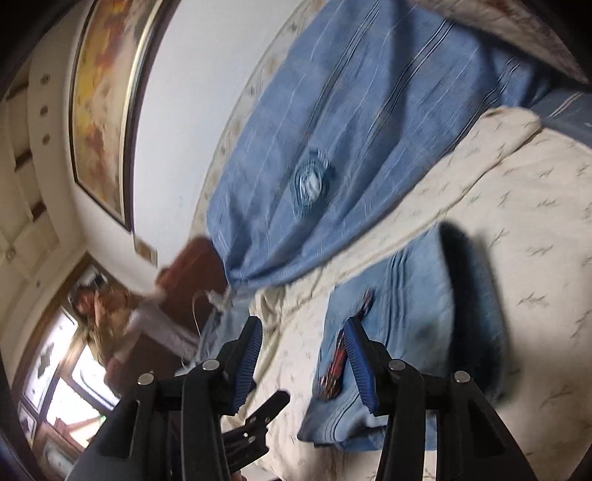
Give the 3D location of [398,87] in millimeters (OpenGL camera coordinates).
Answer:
(180, 319, -297)

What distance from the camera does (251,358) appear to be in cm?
9.2

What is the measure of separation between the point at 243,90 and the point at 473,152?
2.663 ft

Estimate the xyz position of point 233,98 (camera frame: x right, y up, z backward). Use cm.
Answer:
(-26.2, 63.7, -69.8)

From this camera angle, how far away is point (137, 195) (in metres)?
1.237

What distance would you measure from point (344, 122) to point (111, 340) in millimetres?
1209

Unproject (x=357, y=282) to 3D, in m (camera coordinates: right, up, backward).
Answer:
(0.065, -0.025, -0.252)

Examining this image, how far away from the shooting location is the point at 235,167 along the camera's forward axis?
642mm

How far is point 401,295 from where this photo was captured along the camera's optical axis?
179 mm

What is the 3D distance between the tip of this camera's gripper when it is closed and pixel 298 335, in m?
0.385

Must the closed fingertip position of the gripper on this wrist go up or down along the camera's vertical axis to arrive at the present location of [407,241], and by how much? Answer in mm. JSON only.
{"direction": "up", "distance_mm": 66}

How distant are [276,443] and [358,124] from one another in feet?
2.015

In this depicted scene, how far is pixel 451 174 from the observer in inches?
10.33

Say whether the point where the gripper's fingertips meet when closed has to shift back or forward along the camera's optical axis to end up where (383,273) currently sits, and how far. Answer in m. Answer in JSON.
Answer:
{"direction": "forward", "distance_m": 0.082}

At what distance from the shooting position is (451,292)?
13.5 centimetres

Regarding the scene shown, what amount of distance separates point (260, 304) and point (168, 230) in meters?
1.157

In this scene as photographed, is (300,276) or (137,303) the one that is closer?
(300,276)

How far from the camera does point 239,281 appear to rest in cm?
84.3

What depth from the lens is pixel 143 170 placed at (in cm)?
106.9

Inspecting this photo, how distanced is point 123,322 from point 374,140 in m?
1.210

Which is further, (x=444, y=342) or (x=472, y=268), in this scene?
(x=472, y=268)

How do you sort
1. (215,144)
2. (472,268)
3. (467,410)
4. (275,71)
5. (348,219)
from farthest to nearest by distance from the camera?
(215,144) > (275,71) > (348,219) > (472,268) > (467,410)

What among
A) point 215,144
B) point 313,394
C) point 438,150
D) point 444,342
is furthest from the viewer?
point 215,144

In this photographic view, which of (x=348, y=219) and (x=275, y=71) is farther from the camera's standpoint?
(x=275, y=71)

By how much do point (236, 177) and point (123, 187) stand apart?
120.1 cm

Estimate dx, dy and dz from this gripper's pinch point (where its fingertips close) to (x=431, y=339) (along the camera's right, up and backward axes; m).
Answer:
(0.091, -0.018, -0.003)

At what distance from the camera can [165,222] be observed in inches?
52.99
